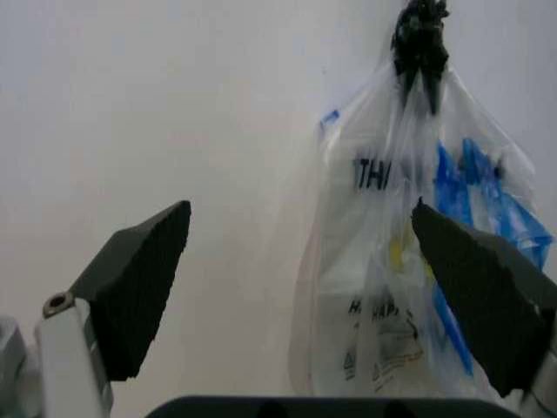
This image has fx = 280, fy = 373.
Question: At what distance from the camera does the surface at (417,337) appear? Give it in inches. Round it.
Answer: About 17 inches.

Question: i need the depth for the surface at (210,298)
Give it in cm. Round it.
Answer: About 42 centimeters.

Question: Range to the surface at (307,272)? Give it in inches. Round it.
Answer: About 14 inches.

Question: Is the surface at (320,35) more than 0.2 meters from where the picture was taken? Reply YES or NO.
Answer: YES.

